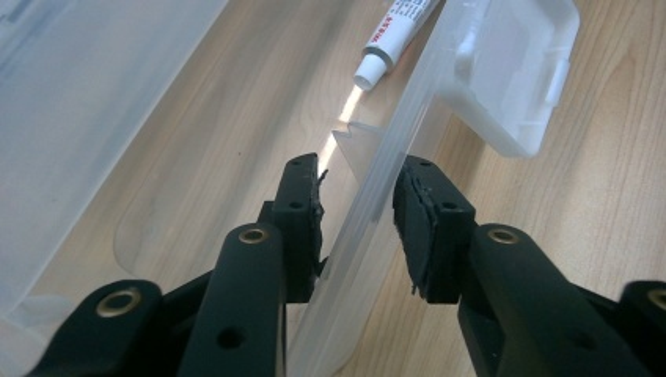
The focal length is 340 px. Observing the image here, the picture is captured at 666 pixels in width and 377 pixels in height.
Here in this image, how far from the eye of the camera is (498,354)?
0.061m

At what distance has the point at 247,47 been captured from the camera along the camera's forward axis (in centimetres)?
25.3

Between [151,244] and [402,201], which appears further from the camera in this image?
[151,244]

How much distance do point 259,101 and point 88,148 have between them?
0.141 m

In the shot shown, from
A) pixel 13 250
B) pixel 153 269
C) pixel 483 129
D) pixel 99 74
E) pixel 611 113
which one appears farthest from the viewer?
pixel 99 74

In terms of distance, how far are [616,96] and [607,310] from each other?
167mm

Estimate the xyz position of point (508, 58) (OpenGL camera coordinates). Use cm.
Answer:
(6.5, 4.8, -12.6)

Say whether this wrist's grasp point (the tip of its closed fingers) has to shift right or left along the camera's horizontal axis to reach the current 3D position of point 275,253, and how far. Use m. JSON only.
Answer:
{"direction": "left", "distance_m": 0.021}

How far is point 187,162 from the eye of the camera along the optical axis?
230mm

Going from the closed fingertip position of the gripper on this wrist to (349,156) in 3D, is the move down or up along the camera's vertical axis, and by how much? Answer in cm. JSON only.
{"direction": "up", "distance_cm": 2.1}

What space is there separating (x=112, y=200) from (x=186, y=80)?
10.1 centimetres

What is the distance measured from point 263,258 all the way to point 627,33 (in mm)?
234

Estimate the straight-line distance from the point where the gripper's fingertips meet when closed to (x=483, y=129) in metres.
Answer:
0.048

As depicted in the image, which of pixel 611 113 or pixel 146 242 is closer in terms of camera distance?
pixel 611 113

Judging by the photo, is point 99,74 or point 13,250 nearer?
point 13,250

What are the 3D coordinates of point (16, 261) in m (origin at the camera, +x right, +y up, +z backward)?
(-0.223, -0.051, -0.239)

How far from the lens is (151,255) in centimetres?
21.2

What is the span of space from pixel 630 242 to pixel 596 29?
0.123 m

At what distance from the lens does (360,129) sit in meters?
0.201

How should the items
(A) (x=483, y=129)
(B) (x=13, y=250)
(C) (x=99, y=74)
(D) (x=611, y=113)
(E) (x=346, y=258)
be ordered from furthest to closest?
(C) (x=99, y=74), (B) (x=13, y=250), (D) (x=611, y=113), (A) (x=483, y=129), (E) (x=346, y=258)

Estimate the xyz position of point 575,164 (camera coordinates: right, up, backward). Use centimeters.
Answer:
(12.1, 1.2, -16.9)

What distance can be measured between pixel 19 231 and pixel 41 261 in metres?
0.036

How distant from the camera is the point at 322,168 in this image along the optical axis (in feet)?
0.665

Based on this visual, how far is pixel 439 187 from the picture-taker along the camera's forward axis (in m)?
0.086

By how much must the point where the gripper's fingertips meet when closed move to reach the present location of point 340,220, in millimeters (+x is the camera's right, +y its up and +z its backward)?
(-6, -16, -77)

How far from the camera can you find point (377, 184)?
0.085 metres

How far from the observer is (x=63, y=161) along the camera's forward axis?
25.9cm
